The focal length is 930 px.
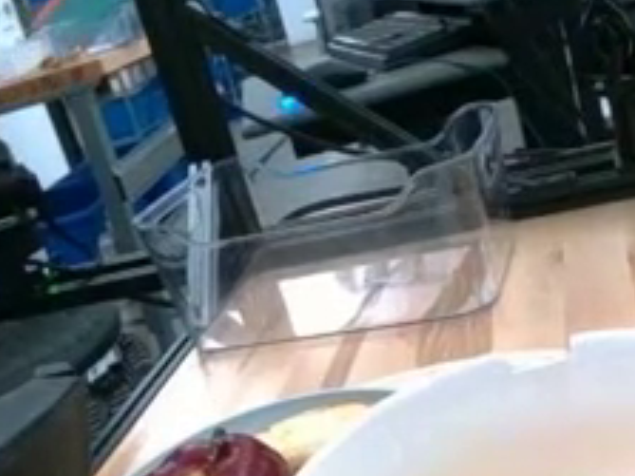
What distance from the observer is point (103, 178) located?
2.234 meters

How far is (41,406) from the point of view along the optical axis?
0.311ft

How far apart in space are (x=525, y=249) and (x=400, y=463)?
0.411m

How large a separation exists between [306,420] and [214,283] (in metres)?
0.240

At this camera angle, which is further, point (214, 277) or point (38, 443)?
point (214, 277)

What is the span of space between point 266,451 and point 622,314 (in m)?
0.298

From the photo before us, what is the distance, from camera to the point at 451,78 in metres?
1.227

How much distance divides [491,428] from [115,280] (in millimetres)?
586

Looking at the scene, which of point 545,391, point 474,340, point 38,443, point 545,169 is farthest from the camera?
point 545,169

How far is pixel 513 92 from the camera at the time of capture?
1.228 metres

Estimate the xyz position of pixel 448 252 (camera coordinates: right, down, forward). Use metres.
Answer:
(0.088, 0.010, 0.635)

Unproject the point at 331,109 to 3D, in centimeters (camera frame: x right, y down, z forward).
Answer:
(1.2, -10.8, 80.0)

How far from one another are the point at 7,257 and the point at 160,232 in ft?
0.657

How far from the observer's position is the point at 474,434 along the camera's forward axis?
1.111ft

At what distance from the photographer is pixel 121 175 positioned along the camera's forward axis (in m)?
2.239

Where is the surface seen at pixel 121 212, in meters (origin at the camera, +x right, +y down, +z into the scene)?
(-0.466, -0.060, 2.242)

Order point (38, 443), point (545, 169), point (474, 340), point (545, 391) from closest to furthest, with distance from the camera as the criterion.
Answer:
1. point (38, 443)
2. point (545, 391)
3. point (474, 340)
4. point (545, 169)

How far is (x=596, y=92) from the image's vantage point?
2.488 ft

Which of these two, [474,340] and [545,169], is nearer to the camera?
[474,340]

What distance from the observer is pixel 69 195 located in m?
2.392

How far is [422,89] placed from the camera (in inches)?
48.35

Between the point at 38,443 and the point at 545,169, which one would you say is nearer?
the point at 38,443

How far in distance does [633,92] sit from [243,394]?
377 millimetres
